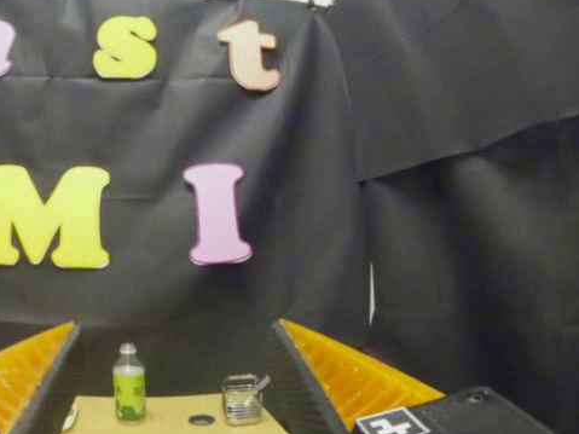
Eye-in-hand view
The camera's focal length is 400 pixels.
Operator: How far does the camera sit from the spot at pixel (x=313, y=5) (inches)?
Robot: around 51.2 in
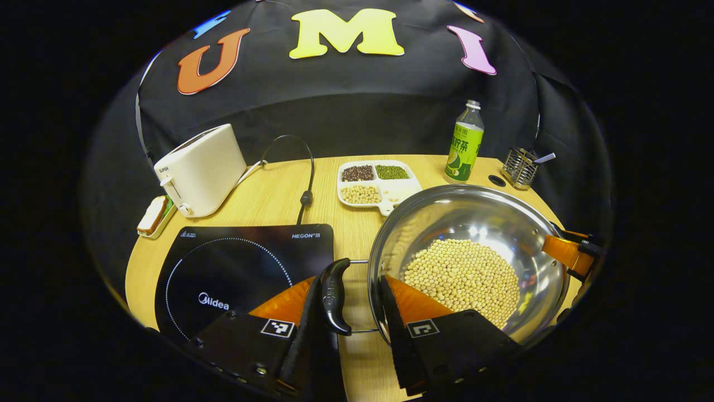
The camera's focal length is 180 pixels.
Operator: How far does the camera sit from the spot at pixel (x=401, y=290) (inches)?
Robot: around 4.5 in
